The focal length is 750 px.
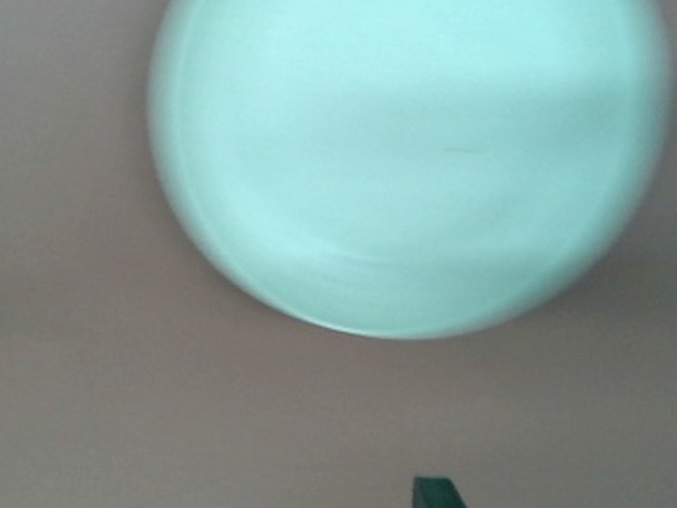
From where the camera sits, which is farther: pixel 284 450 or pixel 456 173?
pixel 284 450

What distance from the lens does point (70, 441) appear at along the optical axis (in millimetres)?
432

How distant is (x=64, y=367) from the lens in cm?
41.7

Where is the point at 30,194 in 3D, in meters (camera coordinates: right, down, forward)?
(-0.165, -0.032, 0.385)

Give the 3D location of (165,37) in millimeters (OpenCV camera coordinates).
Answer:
(-86, -108, 361)

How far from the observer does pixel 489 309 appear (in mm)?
391

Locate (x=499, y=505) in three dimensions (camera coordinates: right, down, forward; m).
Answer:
(0.090, 0.142, 0.446)

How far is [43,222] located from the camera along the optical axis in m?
0.390

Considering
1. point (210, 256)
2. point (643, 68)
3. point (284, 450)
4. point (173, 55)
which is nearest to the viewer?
point (173, 55)

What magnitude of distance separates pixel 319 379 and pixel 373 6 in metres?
0.199

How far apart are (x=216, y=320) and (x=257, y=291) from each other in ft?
0.135

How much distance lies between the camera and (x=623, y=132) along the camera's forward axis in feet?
1.200

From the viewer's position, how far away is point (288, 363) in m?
0.418

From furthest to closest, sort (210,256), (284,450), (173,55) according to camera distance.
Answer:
(284,450) > (210,256) > (173,55)

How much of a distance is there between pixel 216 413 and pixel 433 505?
0.305m

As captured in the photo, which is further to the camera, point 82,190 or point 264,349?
point 264,349

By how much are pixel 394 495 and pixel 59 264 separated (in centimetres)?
23.1

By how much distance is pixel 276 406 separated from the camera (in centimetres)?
42.6

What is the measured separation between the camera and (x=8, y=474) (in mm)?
438

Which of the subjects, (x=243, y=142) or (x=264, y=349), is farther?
(x=264, y=349)

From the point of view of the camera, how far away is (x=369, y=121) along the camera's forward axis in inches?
14.72

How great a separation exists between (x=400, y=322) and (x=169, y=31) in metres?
0.188

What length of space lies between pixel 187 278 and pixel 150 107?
0.093 metres
